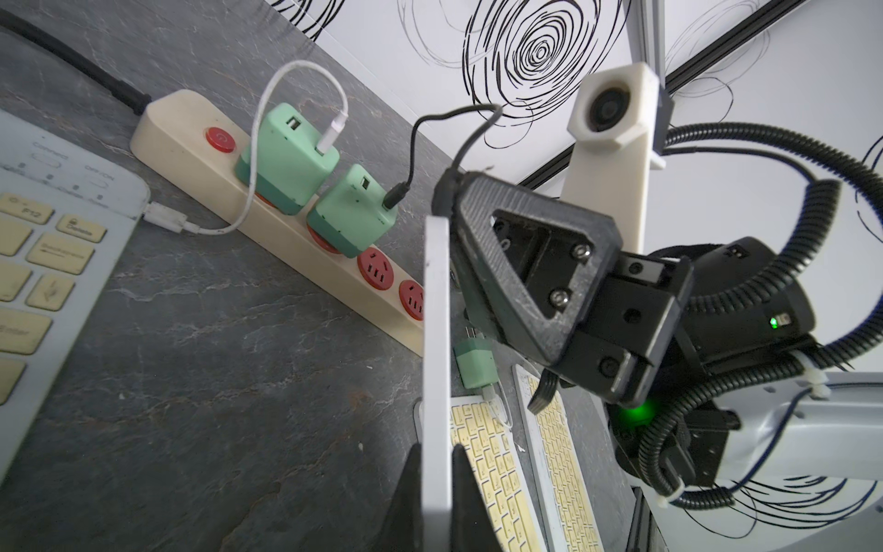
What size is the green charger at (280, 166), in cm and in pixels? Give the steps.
Physical size ≈ 5.0 cm
Edges: (259, 194), (312, 126)
Size in pixels = √((312 - 259)² + (194 - 126)²) = 86 px
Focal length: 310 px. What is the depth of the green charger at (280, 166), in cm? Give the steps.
Distance from the camera = focal length × physical size / size in pixels = 310 × 5.0 / 86 = 18.0 cm
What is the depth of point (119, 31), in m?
0.200
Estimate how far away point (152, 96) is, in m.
0.198
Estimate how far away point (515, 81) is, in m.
0.615
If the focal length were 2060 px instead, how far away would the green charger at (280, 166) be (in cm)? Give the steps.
Distance from the camera = focal length × physical size / size in pixels = 2060 × 5.0 / 86 = 119.8 cm
